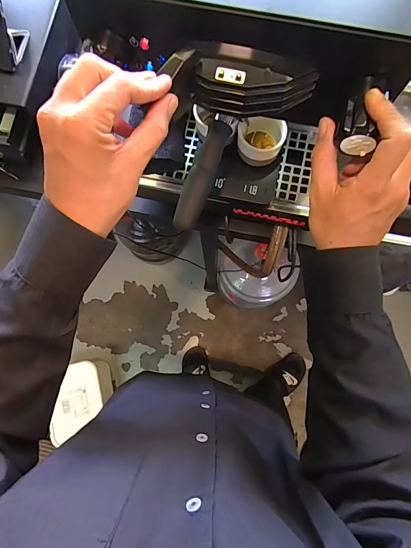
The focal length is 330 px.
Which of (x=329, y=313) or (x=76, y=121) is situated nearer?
(x=76, y=121)

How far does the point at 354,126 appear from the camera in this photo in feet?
0.921

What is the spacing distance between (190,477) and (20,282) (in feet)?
0.700

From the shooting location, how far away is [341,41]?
549 millimetres

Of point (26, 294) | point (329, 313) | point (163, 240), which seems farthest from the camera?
point (163, 240)

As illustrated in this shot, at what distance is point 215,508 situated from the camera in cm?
24.7

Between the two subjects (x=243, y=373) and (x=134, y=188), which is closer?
(x=134, y=188)

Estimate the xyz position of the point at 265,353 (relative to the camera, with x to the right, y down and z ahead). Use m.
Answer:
(0.265, 0.350, 1.466)

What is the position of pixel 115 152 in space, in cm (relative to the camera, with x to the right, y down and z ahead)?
(-6.8, -9.1, 25.2)

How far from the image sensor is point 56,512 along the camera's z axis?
0.682 feet

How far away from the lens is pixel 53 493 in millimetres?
222

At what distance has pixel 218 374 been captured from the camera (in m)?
1.488

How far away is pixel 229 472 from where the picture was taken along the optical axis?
0.995 feet

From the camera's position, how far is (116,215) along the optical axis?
10.72 inches

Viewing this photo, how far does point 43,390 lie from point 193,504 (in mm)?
168

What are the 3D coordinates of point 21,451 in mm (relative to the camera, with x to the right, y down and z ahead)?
(-170, 164, 309)

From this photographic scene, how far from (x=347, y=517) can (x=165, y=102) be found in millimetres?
393

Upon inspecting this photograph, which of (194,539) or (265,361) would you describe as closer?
(194,539)

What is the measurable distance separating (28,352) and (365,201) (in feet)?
1.056

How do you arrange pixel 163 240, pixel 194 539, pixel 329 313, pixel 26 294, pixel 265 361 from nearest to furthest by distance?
1. pixel 194 539
2. pixel 26 294
3. pixel 329 313
4. pixel 163 240
5. pixel 265 361

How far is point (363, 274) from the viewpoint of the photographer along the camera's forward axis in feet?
1.074

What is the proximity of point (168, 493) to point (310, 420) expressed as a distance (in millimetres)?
184

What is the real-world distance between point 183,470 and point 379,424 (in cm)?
18.6
